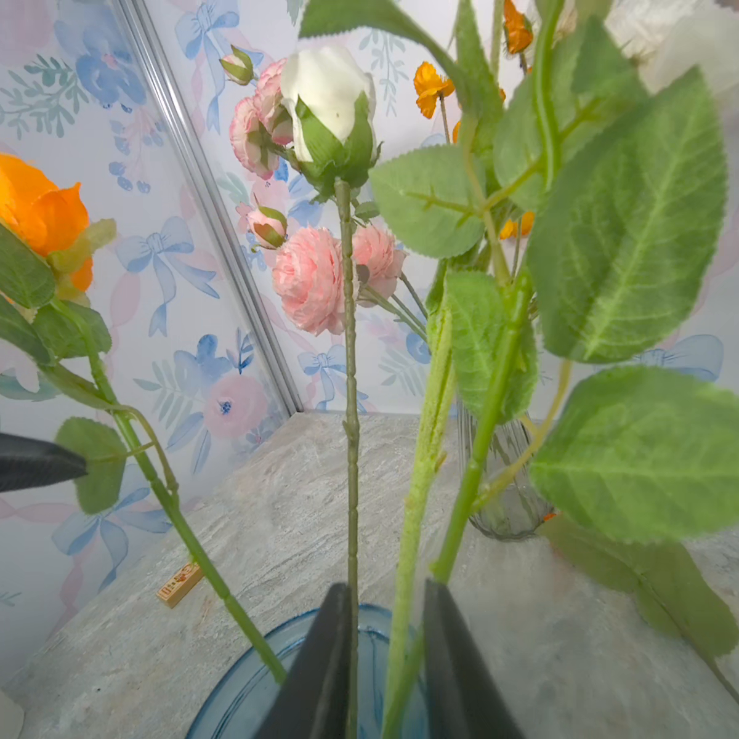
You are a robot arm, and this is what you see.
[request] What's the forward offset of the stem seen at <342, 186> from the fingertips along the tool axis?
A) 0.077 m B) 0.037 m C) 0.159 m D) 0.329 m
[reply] C) 0.159 m
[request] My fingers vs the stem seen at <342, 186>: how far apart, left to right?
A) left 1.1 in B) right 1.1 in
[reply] A) left 1.1 in
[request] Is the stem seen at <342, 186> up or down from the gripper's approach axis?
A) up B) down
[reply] A) up
